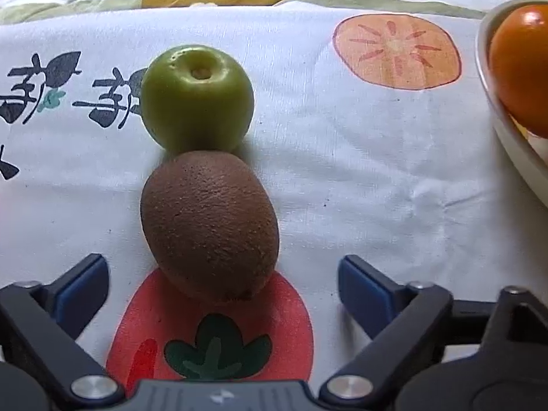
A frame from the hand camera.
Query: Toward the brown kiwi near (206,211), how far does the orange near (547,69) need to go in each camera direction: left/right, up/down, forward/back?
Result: Left: 13.5 cm / down: 5.4 cm / forward: 2.1 cm.
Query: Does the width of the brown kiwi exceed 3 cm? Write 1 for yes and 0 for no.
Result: 1
